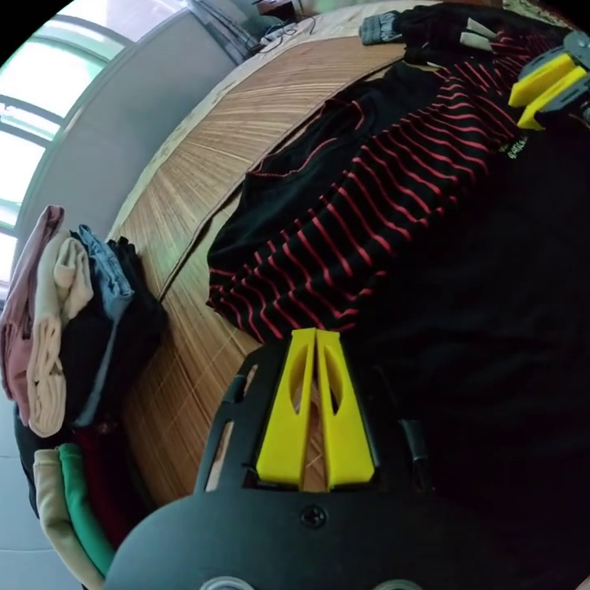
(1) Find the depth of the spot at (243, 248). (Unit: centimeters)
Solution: 27.7 centimeters.
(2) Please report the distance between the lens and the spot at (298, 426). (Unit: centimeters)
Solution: 6.7 centimeters.
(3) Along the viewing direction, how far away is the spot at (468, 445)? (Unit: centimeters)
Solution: 11.5 centimeters.
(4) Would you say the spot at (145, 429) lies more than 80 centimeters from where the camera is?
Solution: No.
